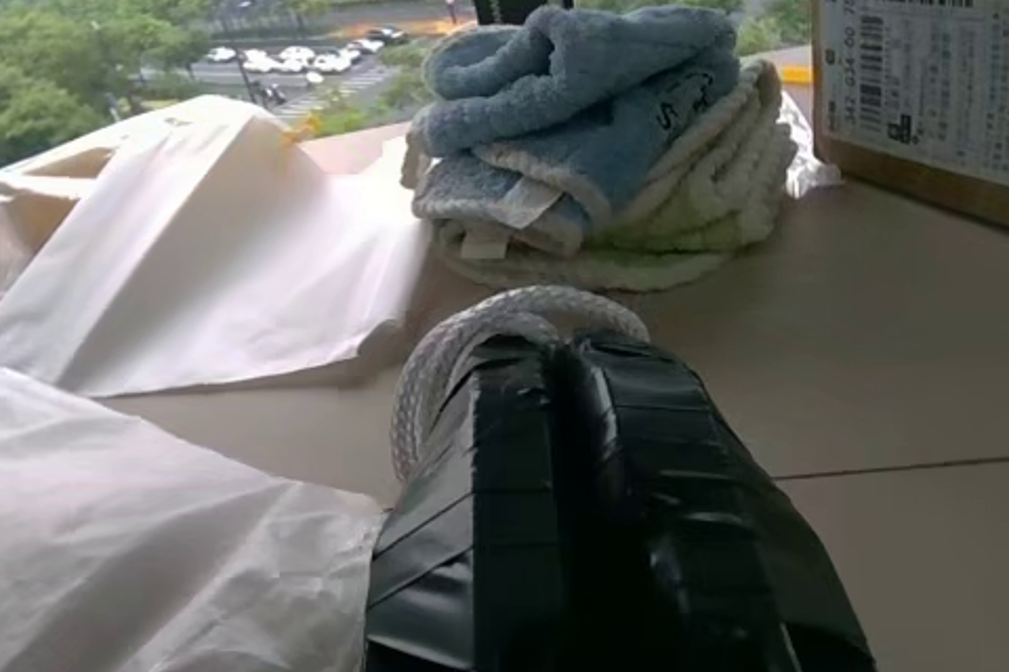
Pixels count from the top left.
**Question:** Is a leftward sweep from the image centre the one that risks meeting the white bag cloth at 91,591?
**Answer:** yes

**Question:** In normalised coordinates running from -1 at the left edge to +1 at the right edge, is the white bag cloth at 91,591's horizontal coordinate positive or negative?
**Answer:** negative

